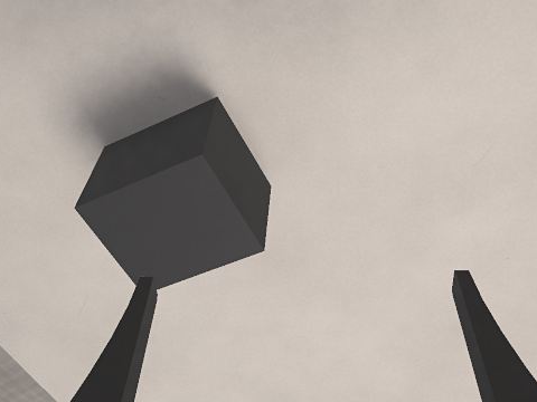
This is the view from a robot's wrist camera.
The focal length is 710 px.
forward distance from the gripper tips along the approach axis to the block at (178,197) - 43 mm
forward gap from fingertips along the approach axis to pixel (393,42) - 74 mm
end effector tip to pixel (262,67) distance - 78 mm
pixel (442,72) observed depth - 205 mm
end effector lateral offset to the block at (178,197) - left by 33 mm
